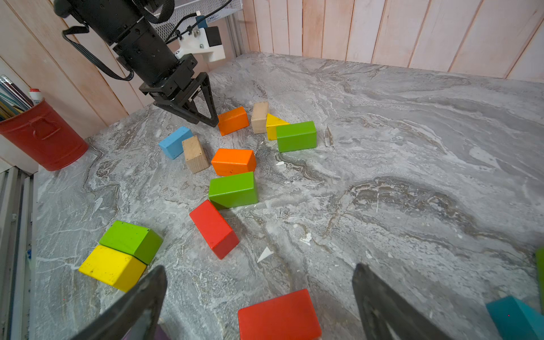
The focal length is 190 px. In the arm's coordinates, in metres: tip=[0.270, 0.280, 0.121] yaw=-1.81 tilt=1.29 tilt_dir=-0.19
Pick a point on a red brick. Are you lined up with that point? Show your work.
Red brick: at (279, 315)
Where the gripper would land if lowered straight down: (281, 315)
Gap right in the picture ≈ -0.002 m
Gap up in the picture ≈ 0.000 m
Picture right, in the arm's axes = (cos(yaw), sin(yaw)) = (cos(-1.81), sin(-1.81)) = (-0.237, -0.972)
Picture up, in the arm's axes = (-sin(yaw), cos(yaw)) = (0.972, -0.237)
Move = gap right × picture right + gap up × picture up = -0.002 × (-0.237, -0.972) + 0.000 × (0.972, -0.237) = (0.000, 0.002) m
New position = tip + move = (0.270, 0.280) + (0.000, 0.002) = (0.270, 0.282) m
Distance to move = √(0.000² + 0.002²) = 0.002 m
Lined up (within 0.02 m)? 0.002 < 0.02, so yes
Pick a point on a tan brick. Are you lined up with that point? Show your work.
Tan brick: at (194, 153)
Where the gripper would land if lowered straight down: (281, 315)
Gap right in the picture ≈ -0.125 m
Gap up in the picture ≈ 0.204 m
Picture right, in the arm's axes = (cos(yaw), sin(yaw)) = (cos(-1.81), sin(-1.81)) = (-0.237, -0.972)
Picture up, in the arm's axes = (-sin(yaw), cos(yaw)) = (0.972, -0.237)
Move = gap right × picture right + gap up × picture up = -0.125 × (-0.237, -0.972) + 0.204 × (0.972, -0.237) = (0.228, 0.073) m
New position = tip + move = (0.270, 0.280) + (0.228, 0.073) = (0.498, 0.353) m
Distance to move = √(0.228² + 0.073²) = 0.239 m
Lined up (within 0.02 m)? 0.239 ≥ 0.02, so no
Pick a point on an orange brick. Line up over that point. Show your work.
Orange brick: at (233, 119)
Where the gripper would land if lowered straight down: (281, 315)
Gap right in the picture ≈ -0.072 m
Gap up in the picture ≈ 0.291 m
Picture right, in the arm's axes = (cos(yaw), sin(yaw)) = (cos(-1.81), sin(-1.81)) = (-0.237, -0.972)
Picture up, in the arm's axes = (-sin(yaw), cos(yaw)) = (0.972, -0.237)
Move = gap right × picture right + gap up × picture up = -0.072 × (-0.237, -0.972) + 0.291 × (0.972, -0.237) = (0.300, 0.001) m
New position = tip + move = (0.270, 0.280) + (0.300, 0.001) = (0.570, 0.281) m
Distance to move = √(0.300² + 0.001²) = 0.300 m
Lined up to begin with (within 0.02 m)? 0.300 ≥ 0.02, so no
